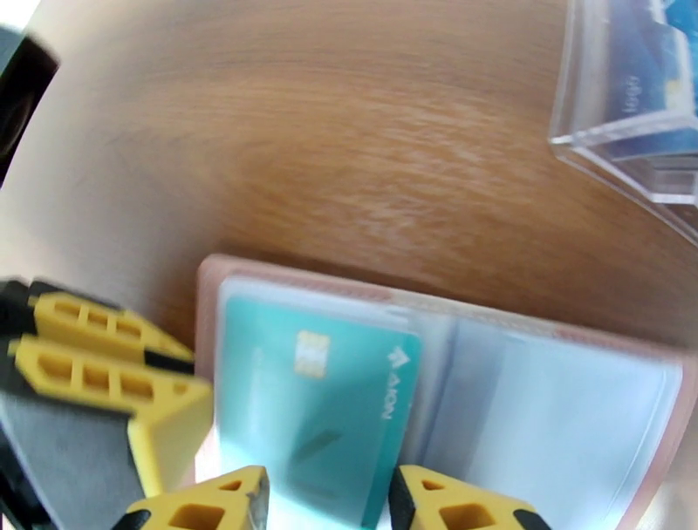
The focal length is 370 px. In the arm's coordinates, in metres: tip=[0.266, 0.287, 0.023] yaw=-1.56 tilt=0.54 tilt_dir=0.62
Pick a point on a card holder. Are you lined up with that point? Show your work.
Card holder: at (563, 418)
Where the gripper would land: (352, 469)
Offset right in the image ≈ 0.057 m
Offset up in the image ≈ 0.013 m
Image right, in the arm's axes = (cos(yaw), sin(yaw)) = (cos(-1.56), sin(-1.56)) = (0.011, -1.000)
Image up, in the arm's axes = (-sin(yaw), cos(yaw)) = (1.000, 0.011)
Move = offset right × image right + offset up × image up = 0.057 × (0.011, -1.000) + 0.013 × (1.000, 0.011) = (0.014, -0.057) m
New position = tip + move = (0.266, 0.287) + (0.014, -0.057) = (0.280, 0.230) m
Distance to move = √(0.014² + (-0.057)²) = 0.059 m
Lined up (within 0.02 m)? 0.059 ≥ 0.02, so no
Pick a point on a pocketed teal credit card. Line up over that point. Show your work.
Pocketed teal credit card: at (316, 387)
Where the gripper would land: (352, 469)
Offset right in the image ≈ -0.010 m
Offset up in the image ≈ 0.023 m
Image right, in the arm's axes = (cos(yaw), sin(yaw)) = (cos(-1.56), sin(-1.56)) = (0.011, -1.000)
Image up, in the arm's axes = (-sin(yaw), cos(yaw)) = (1.000, 0.011)
Move = offset right × image right + offset up × image up = -0.010 × (0.011, -1.000) + 0.023 × (1.000, 0.011) = (0.023, 0.010) m
New position = tip + move = (0.266, 0.287) + (0.023, 0.010) = (0.289, 0.297) m
Distance to move = √(0.023² + 0.010²) = 0.025 m
Lined up to begin with (within 0.02 m)? 0.025 ≥ 0.02, so no
